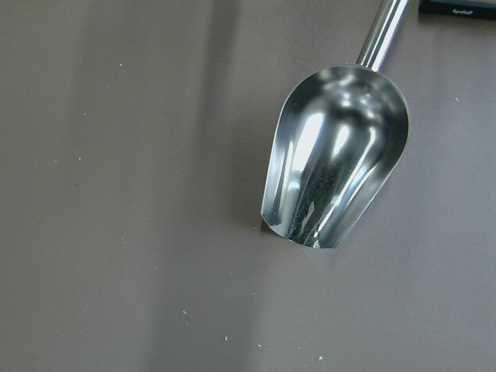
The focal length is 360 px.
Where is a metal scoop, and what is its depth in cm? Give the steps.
Location: (337, 159)
Opposite edges: (283, 104), (407, 135)
Apparent span = √((407 − 283)² + (135 − 104)²) = 128 px
True span ≈ 9.6 cm
Depth = focal length × true span / apparent span = 360 × 9.6 / 128 = 27.0 cm
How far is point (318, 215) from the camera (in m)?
0.292
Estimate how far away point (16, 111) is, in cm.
34.4
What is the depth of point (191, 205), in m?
0.321
